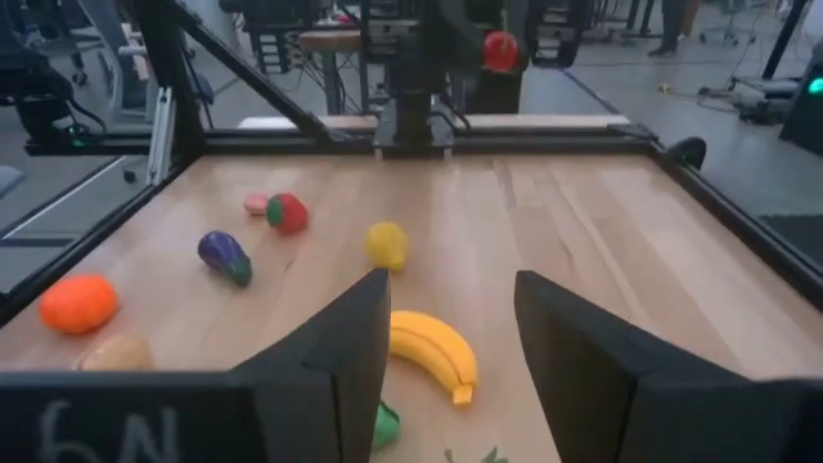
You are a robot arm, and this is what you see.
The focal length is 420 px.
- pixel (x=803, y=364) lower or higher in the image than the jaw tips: lower
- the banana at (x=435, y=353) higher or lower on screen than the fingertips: lower
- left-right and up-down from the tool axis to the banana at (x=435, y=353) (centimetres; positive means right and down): [1, 13]
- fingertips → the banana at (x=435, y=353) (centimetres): 20
